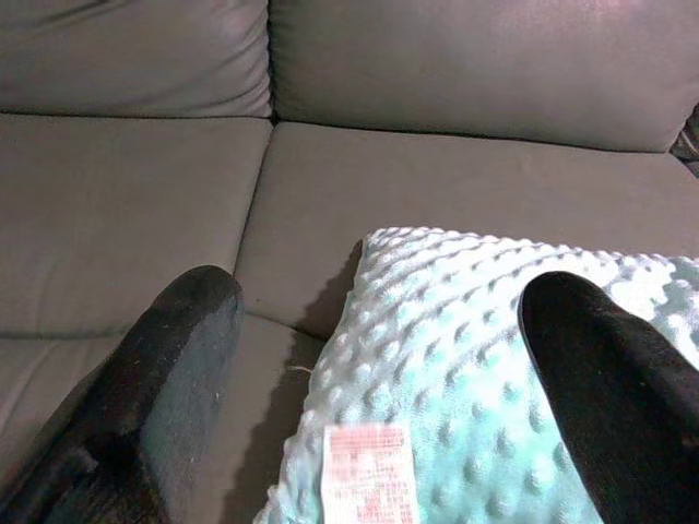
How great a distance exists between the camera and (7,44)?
48.1cm

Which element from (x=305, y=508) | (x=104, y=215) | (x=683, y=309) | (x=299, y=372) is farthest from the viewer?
(x=104, y=215)

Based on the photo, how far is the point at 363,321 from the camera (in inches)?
11.47

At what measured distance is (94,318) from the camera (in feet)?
1.257

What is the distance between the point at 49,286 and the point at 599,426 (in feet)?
1.454

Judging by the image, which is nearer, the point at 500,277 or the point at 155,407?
the point at 155,407

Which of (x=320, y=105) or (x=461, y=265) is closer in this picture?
(x=461, y=265)

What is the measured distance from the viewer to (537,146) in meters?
0.581

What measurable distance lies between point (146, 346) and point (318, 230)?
396 mm

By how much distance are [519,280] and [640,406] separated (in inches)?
9.31

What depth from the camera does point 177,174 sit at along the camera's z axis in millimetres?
492

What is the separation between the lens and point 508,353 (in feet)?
0.847

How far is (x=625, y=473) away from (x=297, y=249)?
1.296 ft

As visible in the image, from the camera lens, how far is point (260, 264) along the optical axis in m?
0.435

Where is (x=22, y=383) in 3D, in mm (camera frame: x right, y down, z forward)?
(-253, 91, 338)

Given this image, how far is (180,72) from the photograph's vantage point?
52.8cm

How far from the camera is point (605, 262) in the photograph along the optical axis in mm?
310

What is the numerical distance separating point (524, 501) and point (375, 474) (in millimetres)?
77

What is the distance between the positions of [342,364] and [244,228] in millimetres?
241

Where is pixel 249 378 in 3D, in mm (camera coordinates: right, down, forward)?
(-84, 91, 354)

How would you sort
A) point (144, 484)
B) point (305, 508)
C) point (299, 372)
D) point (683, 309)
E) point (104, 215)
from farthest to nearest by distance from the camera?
1. point (104, 215)
2. point (299, 372)
3. point (683, 309)
4. point (305, 508)
5. point (144, 484)

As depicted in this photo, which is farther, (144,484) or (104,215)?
(104,215)

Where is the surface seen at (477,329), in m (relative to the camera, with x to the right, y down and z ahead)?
(0.073, 0.039, 0.267)
